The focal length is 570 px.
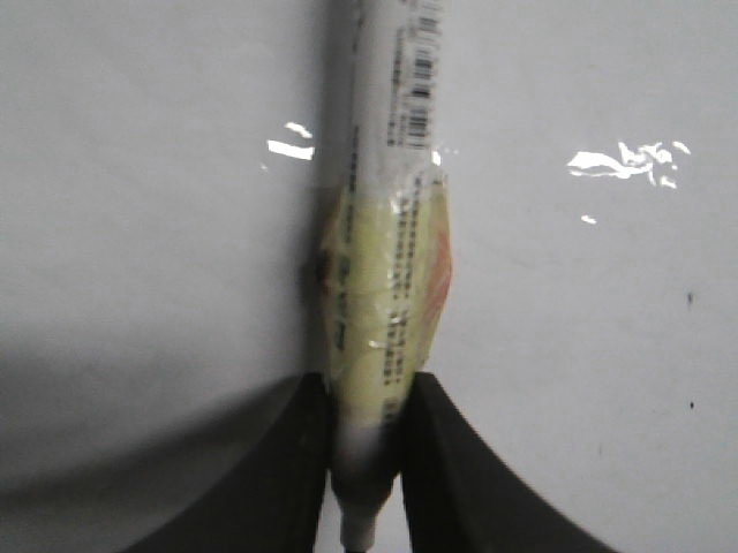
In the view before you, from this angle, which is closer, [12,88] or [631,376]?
[12,88]

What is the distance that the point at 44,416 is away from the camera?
0.123 meters

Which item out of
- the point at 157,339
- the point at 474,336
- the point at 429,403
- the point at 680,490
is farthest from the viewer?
the point at 680,490

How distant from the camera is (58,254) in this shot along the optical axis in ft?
0.376

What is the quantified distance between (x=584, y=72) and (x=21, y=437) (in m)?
0.148

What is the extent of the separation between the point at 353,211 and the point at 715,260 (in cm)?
11.4

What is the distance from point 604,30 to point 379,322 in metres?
0.086

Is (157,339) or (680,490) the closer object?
(157,339)

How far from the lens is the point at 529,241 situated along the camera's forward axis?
0.141m

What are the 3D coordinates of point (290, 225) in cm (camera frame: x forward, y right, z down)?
(12.5, -1.8, -0.6)

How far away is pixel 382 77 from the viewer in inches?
3.73

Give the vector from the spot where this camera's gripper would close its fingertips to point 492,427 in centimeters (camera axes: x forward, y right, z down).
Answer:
(3.8, 3.4, 1.4)

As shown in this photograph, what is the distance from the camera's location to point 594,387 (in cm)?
15.9

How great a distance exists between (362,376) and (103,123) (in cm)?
6.9

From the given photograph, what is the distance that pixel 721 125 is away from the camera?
14.5 cm

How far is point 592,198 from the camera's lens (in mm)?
142

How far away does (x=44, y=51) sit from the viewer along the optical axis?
104 mm

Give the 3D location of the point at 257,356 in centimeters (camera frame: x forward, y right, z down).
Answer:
(13.1, -2.6, 2.4)

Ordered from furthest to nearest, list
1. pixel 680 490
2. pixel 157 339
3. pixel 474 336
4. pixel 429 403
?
pixel 680 490 → pixel 474 336 → pixel 157 339 → pixel 429 403

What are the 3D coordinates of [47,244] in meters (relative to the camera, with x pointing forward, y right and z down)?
(0.114, -0.064, -0.002)

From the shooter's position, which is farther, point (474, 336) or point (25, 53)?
point (474, 336)

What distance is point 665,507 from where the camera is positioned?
0.181 metres

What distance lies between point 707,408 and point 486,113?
0.384 ft

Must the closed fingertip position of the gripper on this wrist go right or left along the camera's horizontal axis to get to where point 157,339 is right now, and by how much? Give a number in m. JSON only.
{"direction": "left", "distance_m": 0.046}

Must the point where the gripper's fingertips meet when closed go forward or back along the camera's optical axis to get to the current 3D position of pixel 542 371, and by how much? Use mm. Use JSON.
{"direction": "forward", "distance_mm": 37}

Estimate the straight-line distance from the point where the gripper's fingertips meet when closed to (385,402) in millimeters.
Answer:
11

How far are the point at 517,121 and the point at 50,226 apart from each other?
10.1 centimetres
